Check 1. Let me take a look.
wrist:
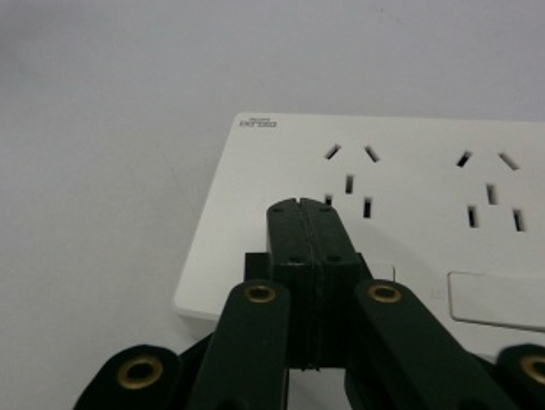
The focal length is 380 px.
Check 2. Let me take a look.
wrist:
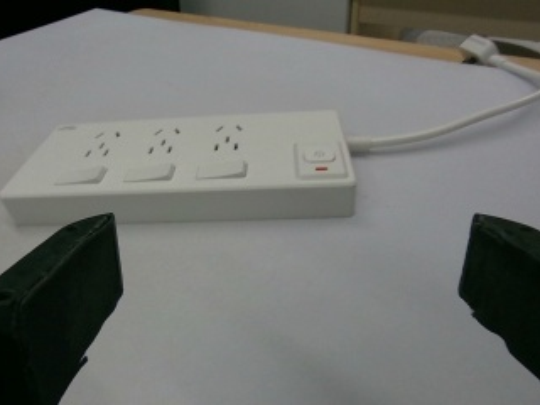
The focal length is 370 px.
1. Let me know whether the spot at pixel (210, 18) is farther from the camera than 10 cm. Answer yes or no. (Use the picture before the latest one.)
yes
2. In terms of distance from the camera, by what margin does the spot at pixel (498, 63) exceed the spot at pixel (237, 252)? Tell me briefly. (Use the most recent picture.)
About 15.3 cm.
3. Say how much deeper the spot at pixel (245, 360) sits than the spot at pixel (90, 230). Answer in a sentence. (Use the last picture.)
The gap is 7.5 cm.
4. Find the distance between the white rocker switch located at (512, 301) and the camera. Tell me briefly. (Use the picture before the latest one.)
10.0 cm from the camera.
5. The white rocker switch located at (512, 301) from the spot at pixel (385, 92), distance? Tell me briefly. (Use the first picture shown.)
approx 11.9 cm
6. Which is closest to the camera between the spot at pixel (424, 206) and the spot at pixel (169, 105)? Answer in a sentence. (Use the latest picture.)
The spot at pixel (424, 206) is closest.
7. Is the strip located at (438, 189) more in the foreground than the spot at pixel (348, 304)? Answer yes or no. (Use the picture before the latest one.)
no
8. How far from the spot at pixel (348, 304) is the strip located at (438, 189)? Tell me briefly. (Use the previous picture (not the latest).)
About 6.3 cm apart.
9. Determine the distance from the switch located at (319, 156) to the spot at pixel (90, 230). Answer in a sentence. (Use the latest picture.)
It's about 15.8 cm.
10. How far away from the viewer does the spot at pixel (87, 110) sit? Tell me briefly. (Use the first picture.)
Maybe 20.9 cm.
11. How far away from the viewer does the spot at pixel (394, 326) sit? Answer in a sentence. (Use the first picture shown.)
I'd say 6.3 cm.
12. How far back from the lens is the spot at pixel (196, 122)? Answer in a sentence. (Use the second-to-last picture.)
I'd say 19.2 cm.
